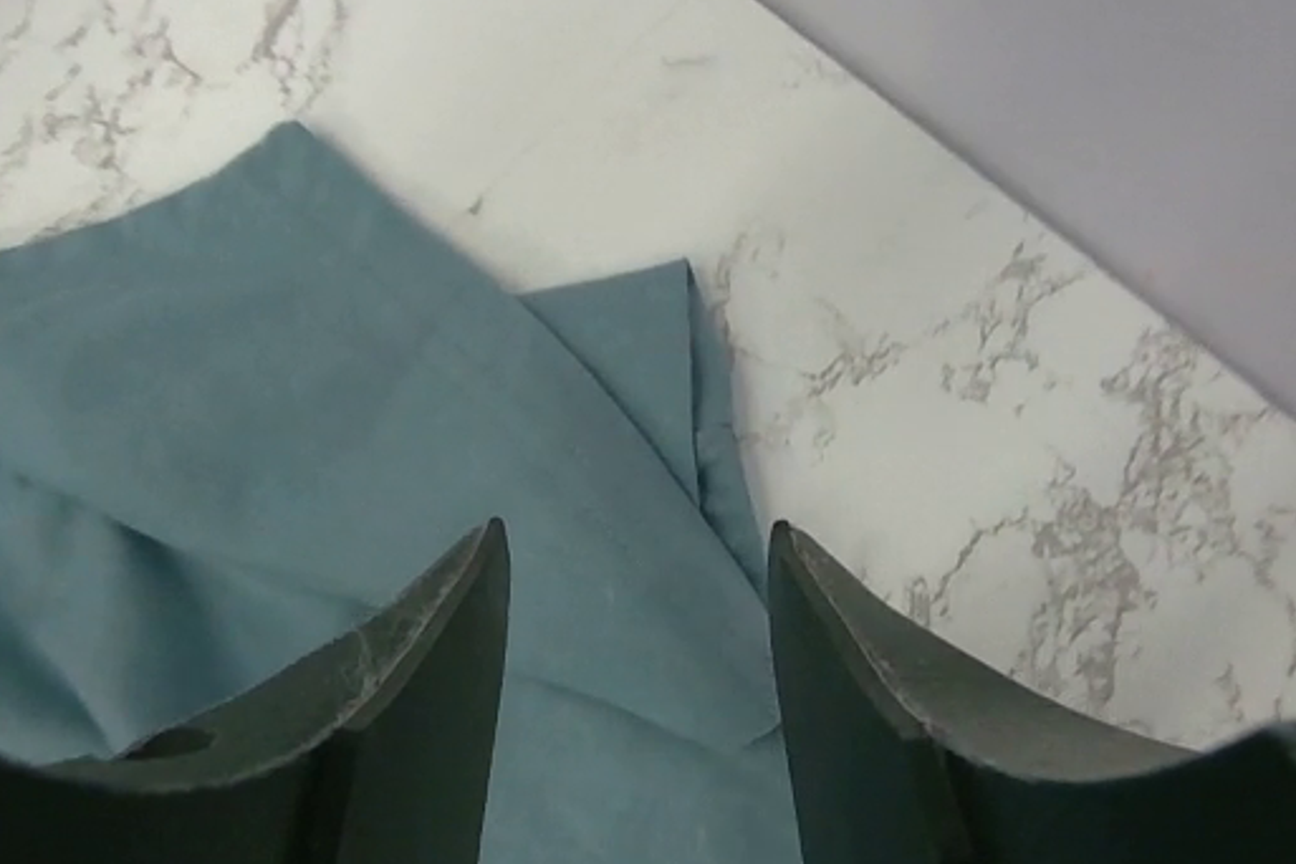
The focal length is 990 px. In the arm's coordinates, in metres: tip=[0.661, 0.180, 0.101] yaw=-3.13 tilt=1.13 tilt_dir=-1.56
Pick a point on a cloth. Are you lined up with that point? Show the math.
Cloth: at (157, 445)
Where the gripper would land, going straight down: (642, 596)
Offset right in the picture ~ -0.117 m
Offset up in the picture ~ 0.036 m
Picture right, in the arm's axes = (cos(yaw), sin(yaw)) = (cos(-3.13), sin(-3.13)) = (-1.000, -0.012)
Picture up, in the arm's axes = (-sin(yaw), cos(yaw)) = (0.012, -1.000)
Move = offset right * picture right + offset up * picture up = -0.117 * (-1.000, -0.012) + 0.036 * (0.012, -1.000) = (0.117, -0.035) m
Target = tip + move = (0.661, 0.180) + (0.117, -0.035) = (0.778, 0.145) m
Length of the move = sqrt(0.117**2 + (-0.035)**2) = 0.122 m
Lined up (within 0.02 m)? 0.122 >= 0.02, so no
